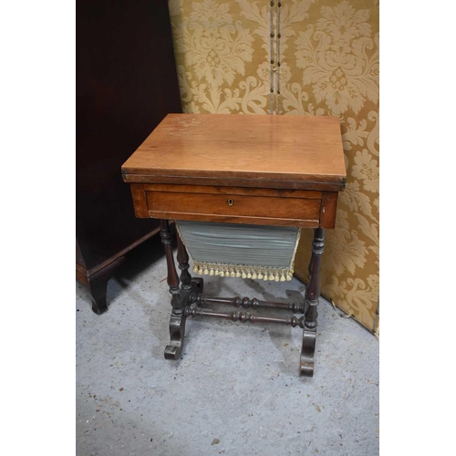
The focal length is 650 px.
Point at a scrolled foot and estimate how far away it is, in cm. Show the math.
Location: (307, 352)
Edges: (305, 376), (309, 329)
Size in the image = sqrt((309 - 305)**2 + (376 - 329)**2) = 47 px
Physical size ~ 14.5 cm
Distance from the camera = focal length * physical size / size in the image = 650 * 14.5 / 47 = 200.5 cm
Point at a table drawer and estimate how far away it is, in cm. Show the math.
Location: (235, 207)
Edges: (148, 203), (319, 211)
Size in the image = sqrt((319 - 148)**2 + (211 - 203)**2) = 171 px
Physical size ~ 45.6 cm
Distance from the camera = focal length * physical size / size in the image = 650 * 45.6 / 171 = 173.3 cm
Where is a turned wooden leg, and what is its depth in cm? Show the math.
Location: (311, 305)
Edges: (305, 376), (318, 228)
Size in the image = sqrt((318 - 305)**2 + (376 - 228)**2) = 149 px
Physical size ~ 45.6 cm
Distance from the camera = focal length * physical size / size in the image = 650 * 45.6 / 149 = 198.9 cm
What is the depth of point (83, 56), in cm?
192.9
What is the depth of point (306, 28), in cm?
192.5
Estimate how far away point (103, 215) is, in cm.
215.2
